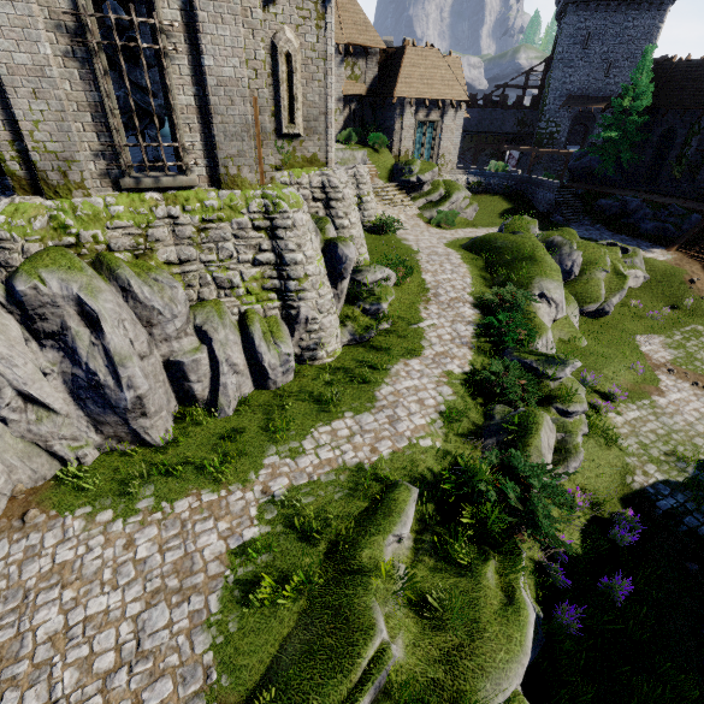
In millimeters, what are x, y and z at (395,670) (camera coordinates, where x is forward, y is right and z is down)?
(5621, 647, 4772)

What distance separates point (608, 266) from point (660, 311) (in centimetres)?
400

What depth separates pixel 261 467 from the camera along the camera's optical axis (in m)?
9.06

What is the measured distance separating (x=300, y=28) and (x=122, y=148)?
7126 millimetres

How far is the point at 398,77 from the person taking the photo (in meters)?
28.7

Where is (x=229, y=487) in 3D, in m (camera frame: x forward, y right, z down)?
(8.56, -2.75, 3.06)

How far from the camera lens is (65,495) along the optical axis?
8.34 m

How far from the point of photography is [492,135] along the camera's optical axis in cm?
5294

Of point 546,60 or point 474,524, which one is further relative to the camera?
point 546,60

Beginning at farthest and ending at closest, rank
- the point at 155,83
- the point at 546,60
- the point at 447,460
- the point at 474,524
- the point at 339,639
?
the point at 546,60 → the point at 155,83 → the point at 447,460 → the point at 474,524 → the point at 339,639

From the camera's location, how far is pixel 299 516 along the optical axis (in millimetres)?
7978

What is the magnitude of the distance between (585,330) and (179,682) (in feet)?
68.8

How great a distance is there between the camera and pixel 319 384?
11.7m

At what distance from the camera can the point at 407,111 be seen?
2975cm

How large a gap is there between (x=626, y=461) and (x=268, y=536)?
11.3m

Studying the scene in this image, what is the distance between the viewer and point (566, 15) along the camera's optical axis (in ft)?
145

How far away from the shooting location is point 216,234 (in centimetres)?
1036

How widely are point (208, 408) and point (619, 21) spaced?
195 feet

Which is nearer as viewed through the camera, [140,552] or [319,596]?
[319,596]

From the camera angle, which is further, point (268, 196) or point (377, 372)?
point (377, 372)

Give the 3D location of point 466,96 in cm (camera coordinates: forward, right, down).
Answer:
(3116, 908, -2022)

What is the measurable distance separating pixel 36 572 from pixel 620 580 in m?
12.5

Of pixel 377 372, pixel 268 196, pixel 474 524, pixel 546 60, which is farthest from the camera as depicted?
pixel 546 60
